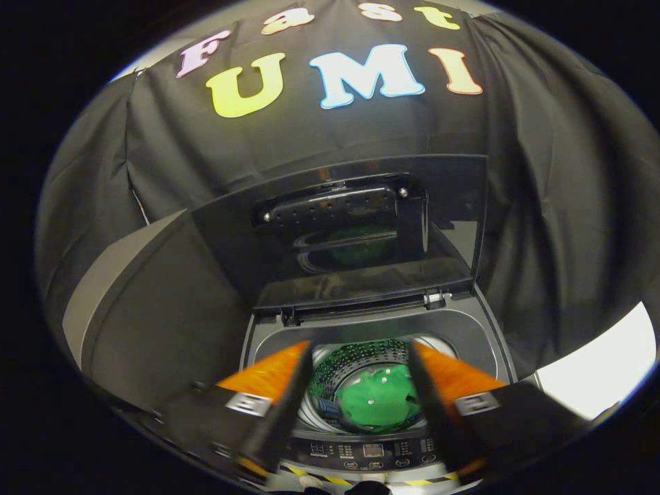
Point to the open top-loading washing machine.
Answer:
(374, 326)

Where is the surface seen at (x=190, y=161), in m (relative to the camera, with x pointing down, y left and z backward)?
(-0.399, 0.581, -0.721)

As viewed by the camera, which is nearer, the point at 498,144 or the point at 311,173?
the point at 311,173

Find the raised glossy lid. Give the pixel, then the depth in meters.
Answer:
[346,233], 0.266 meters

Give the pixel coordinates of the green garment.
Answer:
[377, 405]

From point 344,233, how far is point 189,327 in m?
0.254

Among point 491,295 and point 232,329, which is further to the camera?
point 491,295

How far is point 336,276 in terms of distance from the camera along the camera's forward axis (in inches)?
12.29

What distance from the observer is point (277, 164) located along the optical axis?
747 mm

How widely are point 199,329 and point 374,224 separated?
28.6cm

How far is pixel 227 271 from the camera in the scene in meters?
0.326

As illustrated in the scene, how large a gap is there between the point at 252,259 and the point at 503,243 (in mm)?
1091

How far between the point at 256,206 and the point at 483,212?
283 mm

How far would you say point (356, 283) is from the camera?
31.7cm

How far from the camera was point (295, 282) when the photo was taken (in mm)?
328

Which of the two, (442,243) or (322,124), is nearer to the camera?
(442,243)

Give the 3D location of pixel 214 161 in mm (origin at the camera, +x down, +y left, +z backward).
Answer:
(-380, 465, -738)

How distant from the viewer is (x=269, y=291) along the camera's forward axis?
343 mm

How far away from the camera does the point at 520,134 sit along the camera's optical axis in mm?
476

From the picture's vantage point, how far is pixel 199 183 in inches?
30.64
